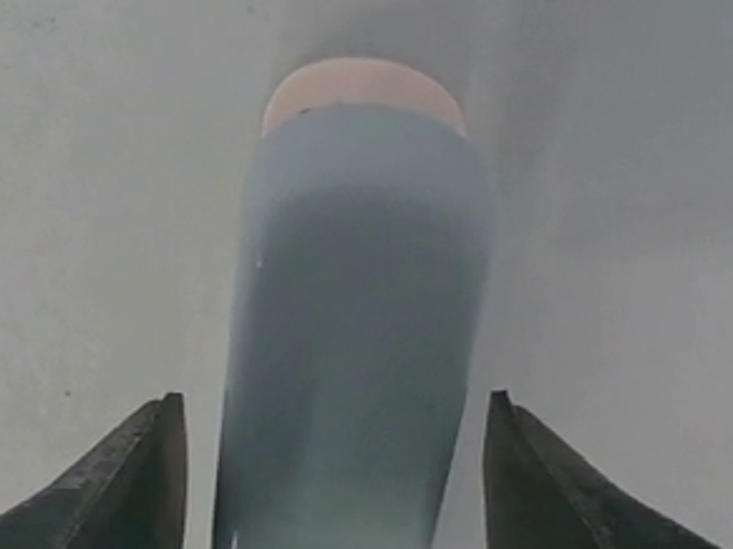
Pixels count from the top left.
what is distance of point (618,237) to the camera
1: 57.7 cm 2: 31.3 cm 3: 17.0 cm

3

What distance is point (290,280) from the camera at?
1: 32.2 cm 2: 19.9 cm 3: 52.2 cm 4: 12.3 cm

4

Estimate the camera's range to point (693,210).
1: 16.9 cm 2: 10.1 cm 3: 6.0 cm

1

